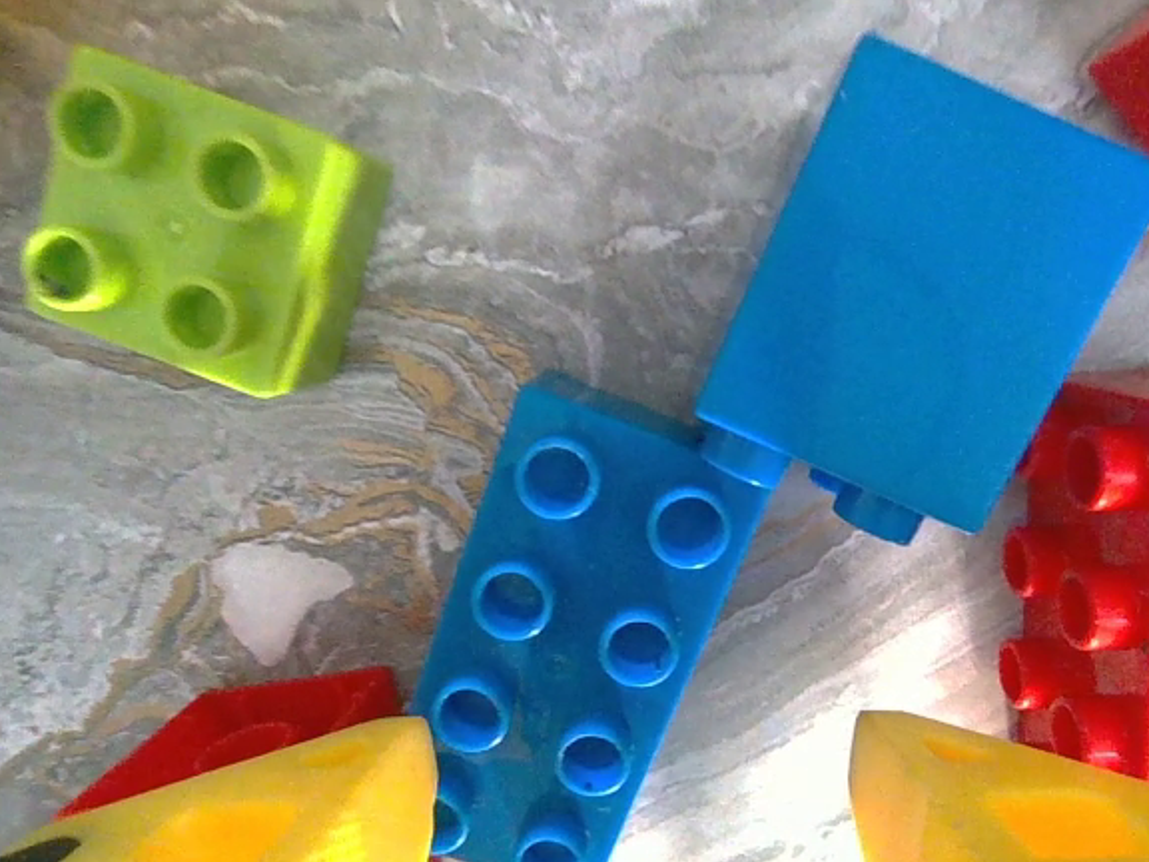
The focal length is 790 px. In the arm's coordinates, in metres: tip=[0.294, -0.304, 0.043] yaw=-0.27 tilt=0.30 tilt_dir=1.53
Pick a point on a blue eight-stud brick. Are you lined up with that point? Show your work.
Blue eight-stud brick: at (577, 643)
Where the gripper would land: (639, 739)
Offset right in the image ≈ -0.008 m
Offset up in the image ≈ 0.012 m
Image right, in the arm's axes = (cos(yaw), sin(yaw)) = (cos(-0.27), sin(-0.27)) = (0.964, -0.267)
Image up, in the arm's axes = (-sin(yaw), cos(yaw)) = (0.267, 0.964)
Move = offset right × image right + offset up × image up = -0.008 × (0.964, -0.267) + 0.012 × (0.267, 0.964) = (-0.005, 0.014) m
Goal = tip + move = (0.294, -0.304) + (-0.005, 0.014) = (0.289, -0.290) m
Length of the move = √((-0.005)² + 0.014²) = 0.015 m
Lined up (within 0.02 m)? 0.015 < 0.02, so yes
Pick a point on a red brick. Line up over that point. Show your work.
Red brick: at (1146, 583)
Where the gripper would land: (639, 739)
Offset right in the image ≈ 0.054 m
Offset up in the image ≈ 0.024 m
Image right, in the arm's axes = (cos(yaw), sin(yaw)) = (cos(-0.27), sin(-0.27)) = (0.964, -0.267)
Image up, in the arm's axes = (-sin(yaw), cos(yaw)) = (0.267, 0.964)
Move = offset right × image right + offset up × image up = 0.054 × (0.964, -0.267) + 0.024 × (0.267, 0.964) = (0.058, 0.009) m
Goal = tip + move = (0.294, -0.304) + (0.058, 0.009) = (0.352, -0.295) m
Length of the move = √(0.058² + 0.009²) = 0.059 m
Lined up already (within 0.02 m)? 0.059 ≥ 0.02, so no
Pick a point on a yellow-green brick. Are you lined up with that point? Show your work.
Yellow-green brick: at (178, 224)
Where the gripper would land: (639, 739)
Offset right in the image ≈ -0.052 m
Offset up in the image ≈ 0.063 m
Image right, in the arm's axes = (cos(yaw), sin(yaw)) = (cos(-0.27), sin(-0.27)) = (0.964, -0.267)
Image up, in the arm's axes = (-sin(yaw), cos(yaw)) = (0.267, 0.964)
Move = offset right × image right + offset up × image up = -0.052 × (0.964, -0.267) + 0.063 × (0.267, 0.964) = (-0.033, 0.075) m
Goal = tip + move = (0.294, -0.304) + (-0.033, 0.075) = (0.261, -0.229) m
Length of the move = √((-0.033)² + 0.075²) = 0.082 m
Lined up (within 0.02 m)? 0.082 ≥ 0.02, so no
